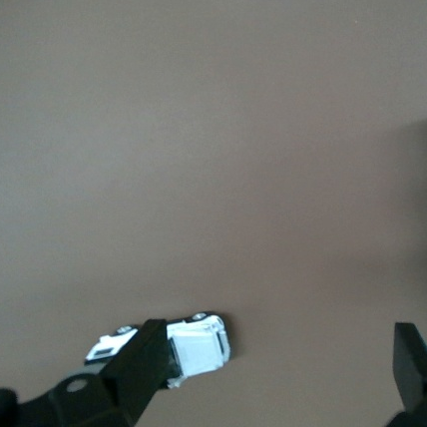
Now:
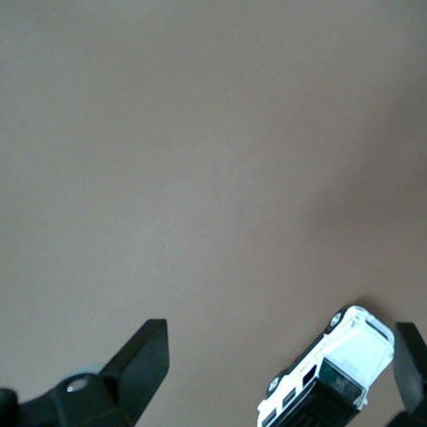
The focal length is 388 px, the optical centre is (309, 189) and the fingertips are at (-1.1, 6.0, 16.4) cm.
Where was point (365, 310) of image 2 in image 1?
[222, 325]
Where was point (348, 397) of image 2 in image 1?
[167, 373]
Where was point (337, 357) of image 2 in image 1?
[180, 342]
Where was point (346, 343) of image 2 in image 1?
[193, 337]
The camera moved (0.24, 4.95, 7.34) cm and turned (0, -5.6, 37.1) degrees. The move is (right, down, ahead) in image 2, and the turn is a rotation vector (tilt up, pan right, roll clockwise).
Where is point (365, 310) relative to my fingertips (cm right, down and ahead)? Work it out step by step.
In image 1: (222, 325)
Lens distortion: small
Without the rotation = (222, 325) rotated by (0, 5.6, -37.1) degrees = (357, 337)
Parallax in y = 337 - 310 = 27 px
Pixels from centre = 337 - 189 = 148 px
Depth = (focal length × move down - pixels from centre × move ahead) / parallax = (388 × 4.95 - 148 × 7.34) / 27 = (1920.6 - 1086.32) / 27 = 834.28 / 27 = 30.9 cm
Right of the camera = (x - centre x) × depth / focal length = (365 - 309) × 30.9 / 388 = 4.5 cm
Down from the camera = (y - centre y) × depth / focal length = (310 - 189) × 30.9 / 388 = 9.6 cm
From the fingertips = (right, down, depth) - fingertips = (4.5, 9.6, 30.9) - (-1.1, 6.0, 16.4) = (5.6, 3.6, 14.5) cm
Would closing now pinch that exact spot? no
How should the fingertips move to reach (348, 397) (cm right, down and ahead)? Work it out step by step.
In image 1: (167, 373)
Lens distortion: small, but the point shifts too little to triangulate reliably
Estimated depth ≈ 28.0 cm
Right of the camera ≈ 2.8 cm
Down from the camera ≈ 15.2 cm
From the fingertips = (right, down, depth) - fingertips = (2.8, 15.2, 28.0) - (-1.1, 6.0, 16.4) = (3.9, 9.2, 11.6) cm
Would closing now pinch that exact spot? no
